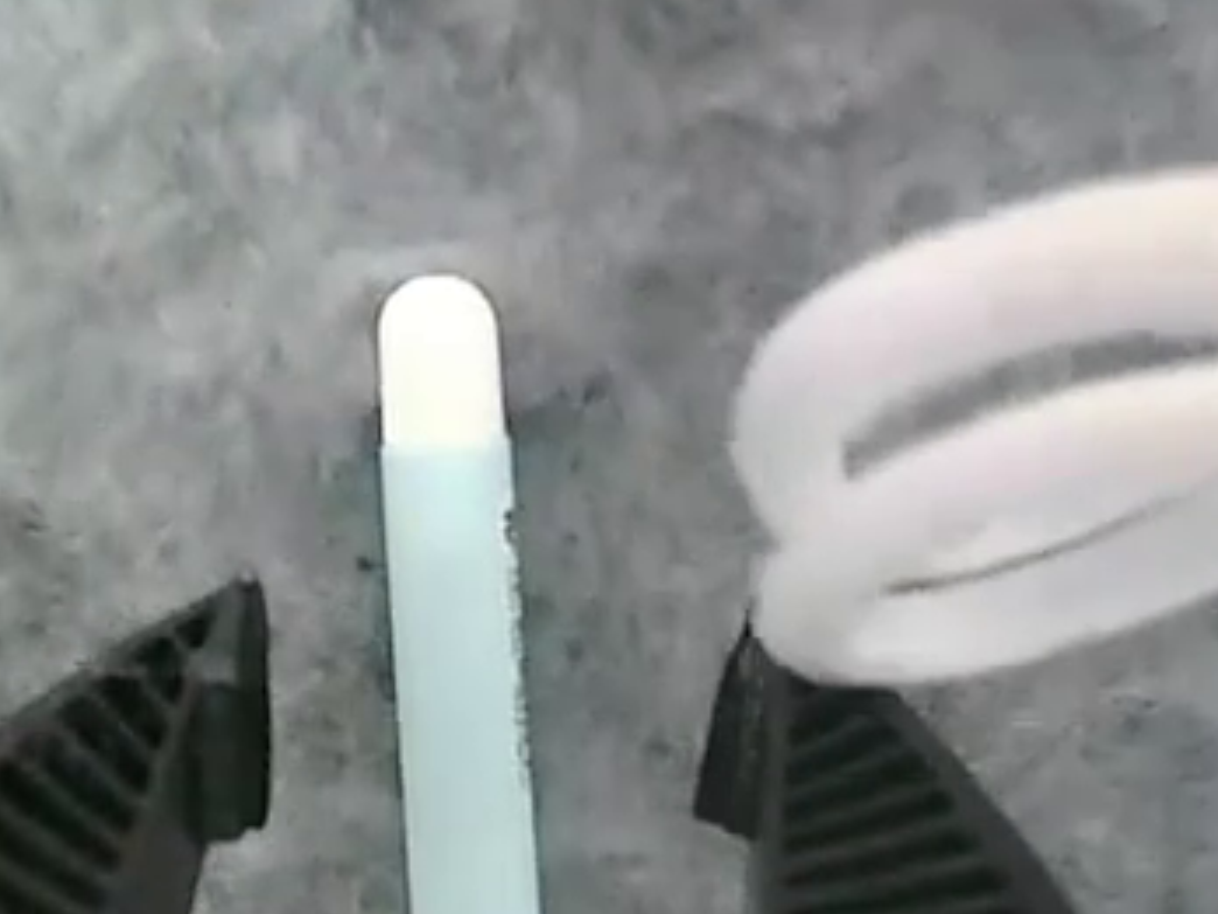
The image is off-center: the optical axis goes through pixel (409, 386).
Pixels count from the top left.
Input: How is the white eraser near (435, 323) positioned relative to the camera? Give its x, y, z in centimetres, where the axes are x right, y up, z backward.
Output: [0.3, 0.6, -14.5]
